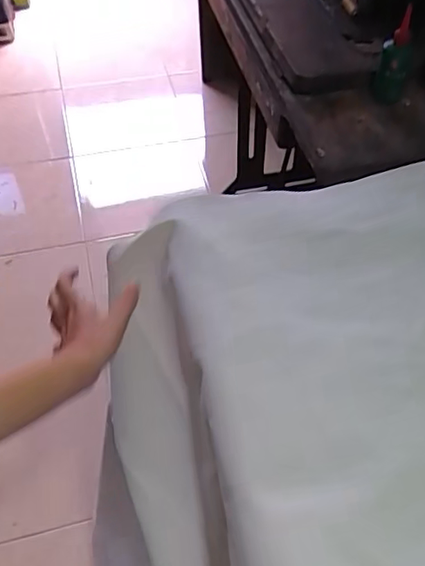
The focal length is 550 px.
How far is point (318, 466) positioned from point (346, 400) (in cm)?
6.6

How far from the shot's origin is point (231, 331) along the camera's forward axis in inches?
20.18

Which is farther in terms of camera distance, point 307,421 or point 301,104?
point 301,104

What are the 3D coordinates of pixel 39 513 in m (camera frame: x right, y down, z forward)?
(-0.358, 0.480, 1.125)

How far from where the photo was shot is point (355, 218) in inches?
23.94

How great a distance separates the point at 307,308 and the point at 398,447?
0.500 ft

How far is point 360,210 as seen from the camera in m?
0.62

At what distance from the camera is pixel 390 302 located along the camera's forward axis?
541 mm

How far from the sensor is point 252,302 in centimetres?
52.4

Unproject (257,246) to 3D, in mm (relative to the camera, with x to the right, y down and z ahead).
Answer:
(47, -36, 565)

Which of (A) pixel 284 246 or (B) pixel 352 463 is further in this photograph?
(A) pixel 284 246

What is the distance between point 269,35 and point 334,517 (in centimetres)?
69.9

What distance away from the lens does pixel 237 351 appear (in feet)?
1.64

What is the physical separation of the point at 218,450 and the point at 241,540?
7.6 cm

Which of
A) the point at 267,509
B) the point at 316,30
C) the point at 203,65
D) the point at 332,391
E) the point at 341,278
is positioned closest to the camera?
the point at 267,509

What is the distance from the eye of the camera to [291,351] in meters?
0.50

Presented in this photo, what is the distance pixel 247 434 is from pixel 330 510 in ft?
0.30

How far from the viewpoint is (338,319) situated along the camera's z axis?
20.49 inches

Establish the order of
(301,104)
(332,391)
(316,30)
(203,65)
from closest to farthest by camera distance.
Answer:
(332,391), (301,104), (316,30), (203,65)

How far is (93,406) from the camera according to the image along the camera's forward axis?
114.8 cm

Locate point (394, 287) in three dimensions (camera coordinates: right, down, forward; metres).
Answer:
(0.187, 0.005, 0.552)

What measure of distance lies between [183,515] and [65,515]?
689 mm

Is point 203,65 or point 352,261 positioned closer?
point 352,261
